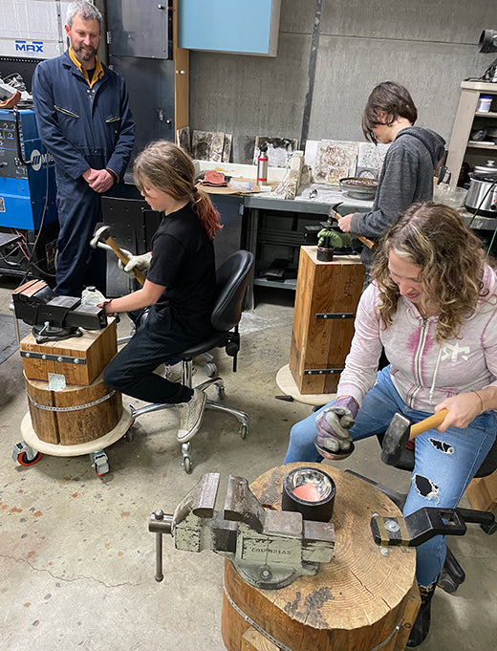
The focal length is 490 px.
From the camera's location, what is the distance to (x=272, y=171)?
376 centimetres

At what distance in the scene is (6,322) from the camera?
10.4ft

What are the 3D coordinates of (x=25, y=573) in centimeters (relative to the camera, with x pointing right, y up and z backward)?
(-74, -82, -163)

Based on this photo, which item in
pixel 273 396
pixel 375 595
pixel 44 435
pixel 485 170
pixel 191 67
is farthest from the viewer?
pixel 191 67

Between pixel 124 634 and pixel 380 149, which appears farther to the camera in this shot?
pixel 380 149

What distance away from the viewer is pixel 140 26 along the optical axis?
323 cm

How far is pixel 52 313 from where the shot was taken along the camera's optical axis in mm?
1926

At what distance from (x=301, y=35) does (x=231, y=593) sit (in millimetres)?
3592

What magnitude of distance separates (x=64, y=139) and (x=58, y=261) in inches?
29.5

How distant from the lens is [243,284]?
1.99m

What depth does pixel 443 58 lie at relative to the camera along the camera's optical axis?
3400 mm

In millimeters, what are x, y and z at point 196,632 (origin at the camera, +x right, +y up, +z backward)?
(-157, -926, -1489)

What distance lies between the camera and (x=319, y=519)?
1.09m

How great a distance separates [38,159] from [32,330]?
1778mm

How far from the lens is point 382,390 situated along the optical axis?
1.61 meters

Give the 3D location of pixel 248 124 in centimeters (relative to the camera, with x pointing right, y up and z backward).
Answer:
(0, 154, -379)

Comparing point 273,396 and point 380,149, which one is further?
point 380,149

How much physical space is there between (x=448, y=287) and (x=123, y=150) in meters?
2.45

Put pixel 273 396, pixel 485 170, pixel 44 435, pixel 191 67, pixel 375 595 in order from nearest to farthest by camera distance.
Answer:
pixel 375 595, pixel 44 435, pixel 273 396, pixel 485 170, pixel 191 67

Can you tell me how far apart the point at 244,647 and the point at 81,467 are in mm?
1180

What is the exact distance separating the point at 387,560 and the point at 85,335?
1.39 metres

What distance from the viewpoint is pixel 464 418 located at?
4.30 feet

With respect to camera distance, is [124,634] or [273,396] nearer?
[124,634]
